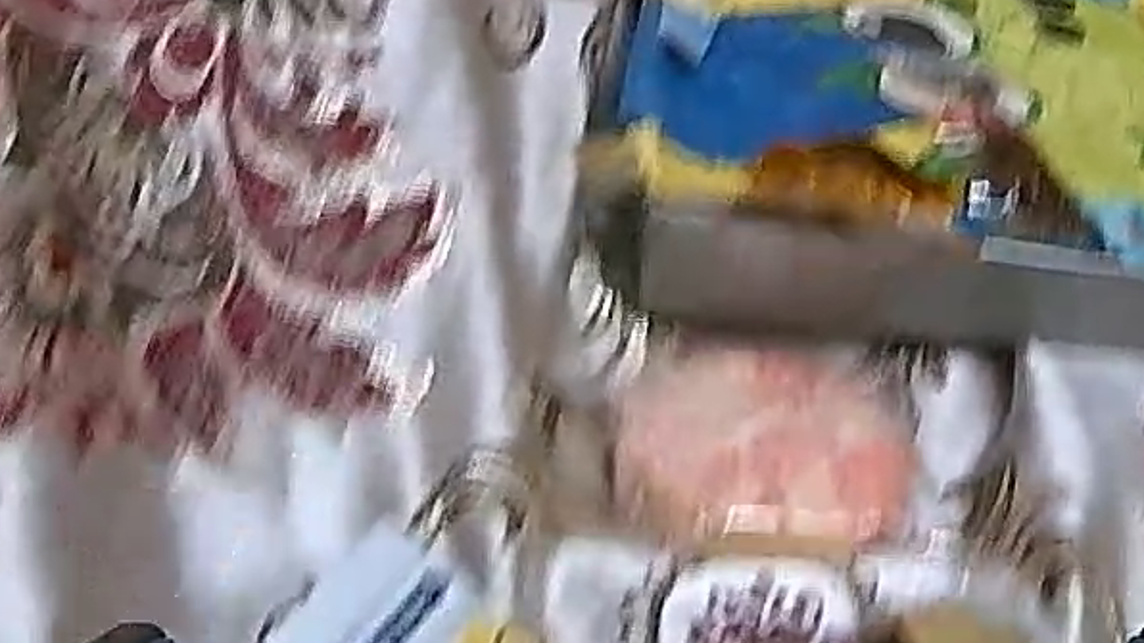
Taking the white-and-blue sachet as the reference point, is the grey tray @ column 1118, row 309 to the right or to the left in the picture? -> right
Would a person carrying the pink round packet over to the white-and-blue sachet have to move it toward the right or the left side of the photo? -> left
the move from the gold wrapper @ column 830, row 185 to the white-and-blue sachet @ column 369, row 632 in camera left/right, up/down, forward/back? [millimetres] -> left: 104 / down: 97 / back: 100
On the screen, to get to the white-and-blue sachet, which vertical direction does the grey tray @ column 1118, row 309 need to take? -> down
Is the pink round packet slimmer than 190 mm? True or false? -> true
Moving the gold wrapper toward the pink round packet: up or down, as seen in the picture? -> down
